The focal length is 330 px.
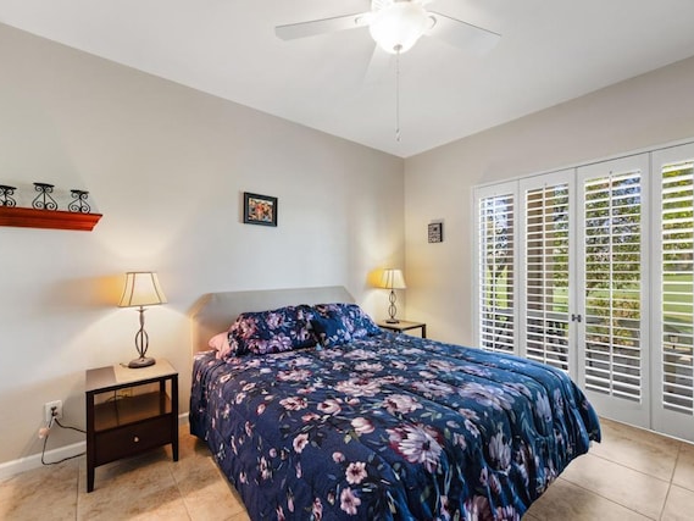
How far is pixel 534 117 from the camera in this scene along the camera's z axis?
332 cm

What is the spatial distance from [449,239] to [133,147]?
3.30 meters

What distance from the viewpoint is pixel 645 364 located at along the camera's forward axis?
106 inches

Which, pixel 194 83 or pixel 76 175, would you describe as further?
pixel 194 83

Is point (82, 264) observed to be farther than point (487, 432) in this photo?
Yes

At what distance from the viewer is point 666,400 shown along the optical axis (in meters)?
2.62

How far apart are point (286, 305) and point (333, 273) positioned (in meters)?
0.75

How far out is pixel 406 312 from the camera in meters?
4.49

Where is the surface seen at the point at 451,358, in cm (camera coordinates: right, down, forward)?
(73, 69, 237)

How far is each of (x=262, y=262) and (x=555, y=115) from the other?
3.09m

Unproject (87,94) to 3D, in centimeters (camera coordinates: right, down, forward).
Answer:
(-186, -118, 229)

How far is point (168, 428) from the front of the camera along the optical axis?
2.13m

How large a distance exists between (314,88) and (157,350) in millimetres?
2484

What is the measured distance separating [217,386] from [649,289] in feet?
10.8

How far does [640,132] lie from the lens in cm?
273

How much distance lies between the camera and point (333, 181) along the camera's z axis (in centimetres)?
375

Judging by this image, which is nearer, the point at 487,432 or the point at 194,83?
the point at 487,432

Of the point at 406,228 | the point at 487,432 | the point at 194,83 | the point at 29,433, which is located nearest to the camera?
the point at 487,432

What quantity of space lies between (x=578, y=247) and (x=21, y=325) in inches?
169

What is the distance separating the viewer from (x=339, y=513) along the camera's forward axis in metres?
1.08

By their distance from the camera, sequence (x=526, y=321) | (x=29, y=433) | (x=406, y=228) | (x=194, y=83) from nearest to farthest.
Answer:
(x=29, y=433) < (x=194, y=83) < (x=526, y=321) < (x=406, y=228)

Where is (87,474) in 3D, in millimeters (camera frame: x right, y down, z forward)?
(-1505, 1233, 1855)

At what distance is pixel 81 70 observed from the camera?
227 cm
